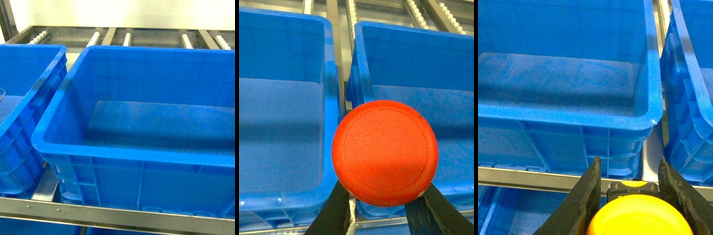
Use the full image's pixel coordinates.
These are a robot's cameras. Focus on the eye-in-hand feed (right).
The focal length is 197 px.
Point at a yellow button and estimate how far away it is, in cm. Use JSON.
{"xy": [637, 217], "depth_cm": 6.6}
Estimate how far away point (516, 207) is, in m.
0.75
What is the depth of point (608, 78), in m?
0.47
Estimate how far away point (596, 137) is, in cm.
20.8
